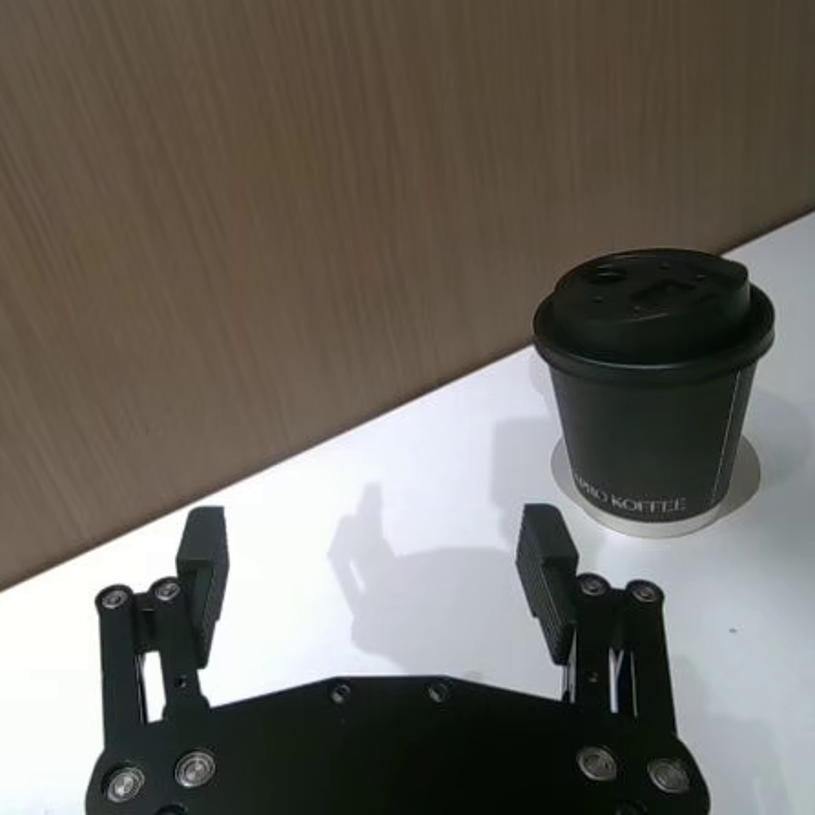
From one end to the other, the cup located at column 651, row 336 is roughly 12.0 cm.
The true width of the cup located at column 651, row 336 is 7.0 cm.
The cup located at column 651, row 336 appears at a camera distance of 25.4 cm.
